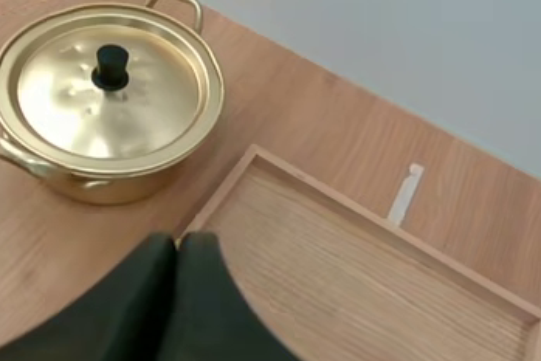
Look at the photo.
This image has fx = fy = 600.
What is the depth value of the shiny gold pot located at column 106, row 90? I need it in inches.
17.0 inches
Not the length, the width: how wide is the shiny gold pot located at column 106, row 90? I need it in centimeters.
16.2 centimeters
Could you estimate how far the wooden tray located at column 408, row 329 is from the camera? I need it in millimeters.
427 millimeters
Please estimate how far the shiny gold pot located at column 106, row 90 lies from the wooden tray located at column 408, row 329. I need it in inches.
10.9 inches
